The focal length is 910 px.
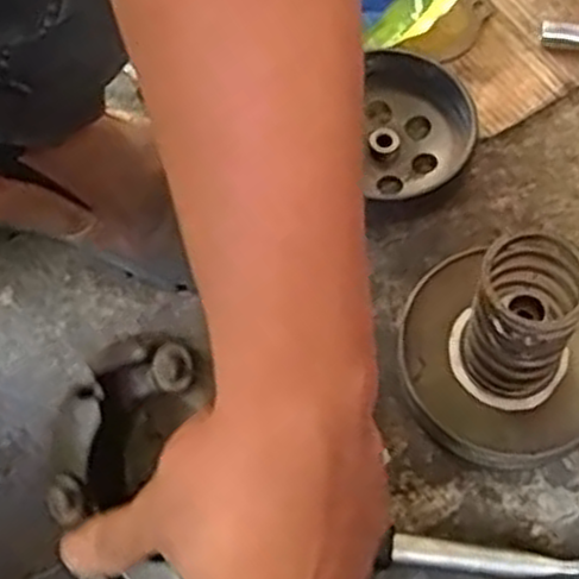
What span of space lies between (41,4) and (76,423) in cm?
21.9

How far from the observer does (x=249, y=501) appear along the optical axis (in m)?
0.309

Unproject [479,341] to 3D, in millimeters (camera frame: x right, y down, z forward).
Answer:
(116, 32, 552)

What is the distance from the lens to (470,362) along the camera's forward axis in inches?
21.88

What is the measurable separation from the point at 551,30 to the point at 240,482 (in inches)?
19.72

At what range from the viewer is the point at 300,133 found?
0.914 ft

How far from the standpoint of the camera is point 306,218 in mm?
288

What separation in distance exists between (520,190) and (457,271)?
0.353 ft

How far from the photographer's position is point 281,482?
30.2cm

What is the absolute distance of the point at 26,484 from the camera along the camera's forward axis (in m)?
0.567

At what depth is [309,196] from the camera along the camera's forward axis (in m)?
0.287

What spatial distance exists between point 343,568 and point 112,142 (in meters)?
0.318

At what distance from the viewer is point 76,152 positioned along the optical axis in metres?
0.560

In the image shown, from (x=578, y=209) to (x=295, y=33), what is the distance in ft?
1.377

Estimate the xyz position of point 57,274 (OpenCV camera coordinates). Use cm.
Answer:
(-15.1, -1.1, 62.2)

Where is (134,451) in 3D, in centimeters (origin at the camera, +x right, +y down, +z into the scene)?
(-6.8, 7.1, 42.6)

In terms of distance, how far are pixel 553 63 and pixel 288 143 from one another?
0.473m

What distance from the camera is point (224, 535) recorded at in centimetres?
32.2
